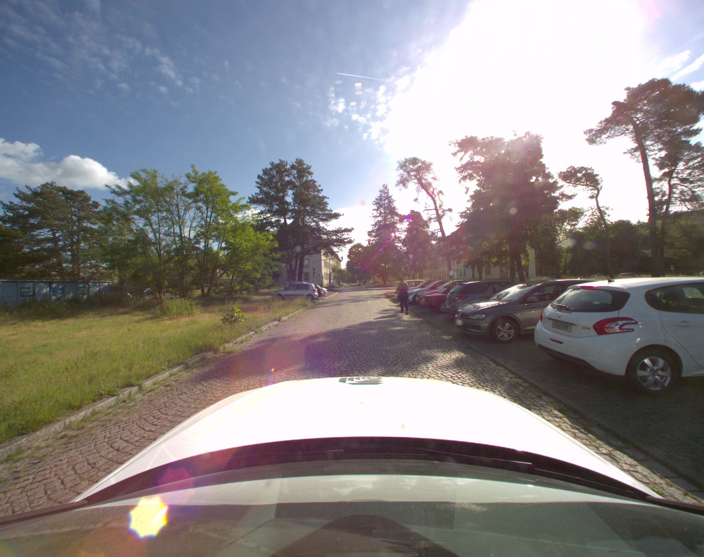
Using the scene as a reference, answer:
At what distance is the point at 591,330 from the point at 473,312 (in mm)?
2931

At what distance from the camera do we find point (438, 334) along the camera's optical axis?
7.49 metres

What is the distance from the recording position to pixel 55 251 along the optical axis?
39.1 m

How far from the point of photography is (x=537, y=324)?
4830mm

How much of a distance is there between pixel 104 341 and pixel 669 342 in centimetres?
1122

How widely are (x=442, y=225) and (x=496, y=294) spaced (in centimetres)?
3428

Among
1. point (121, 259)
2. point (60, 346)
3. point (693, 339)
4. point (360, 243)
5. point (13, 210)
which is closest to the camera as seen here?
point (693, 339)

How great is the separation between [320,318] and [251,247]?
36.6 feet

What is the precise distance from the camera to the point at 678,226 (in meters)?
40.9

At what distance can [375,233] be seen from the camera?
213ft

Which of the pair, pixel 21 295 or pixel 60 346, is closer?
pixel 60 346

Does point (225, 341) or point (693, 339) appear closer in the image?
point (693, 339)

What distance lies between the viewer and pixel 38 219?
40592 millimetres

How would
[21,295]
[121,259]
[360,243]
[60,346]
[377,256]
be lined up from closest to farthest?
[60,346]
[21,295]
[121,259]
[377,256]
[360,243]

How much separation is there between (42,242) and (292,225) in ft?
134

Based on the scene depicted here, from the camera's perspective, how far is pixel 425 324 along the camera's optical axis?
9.34m

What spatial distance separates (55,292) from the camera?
51.7 ft

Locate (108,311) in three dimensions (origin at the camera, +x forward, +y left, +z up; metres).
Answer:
(14.47, 13.63, -1.85)

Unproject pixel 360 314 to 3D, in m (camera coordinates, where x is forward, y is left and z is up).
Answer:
(11.58, -0.15, -1.64)

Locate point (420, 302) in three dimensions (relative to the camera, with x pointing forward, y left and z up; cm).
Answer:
(1470, -355, -138)

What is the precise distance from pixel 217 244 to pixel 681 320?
23599 millimetres

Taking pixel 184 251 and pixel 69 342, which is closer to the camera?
pixel 69 342

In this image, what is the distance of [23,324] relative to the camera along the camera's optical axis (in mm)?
10478
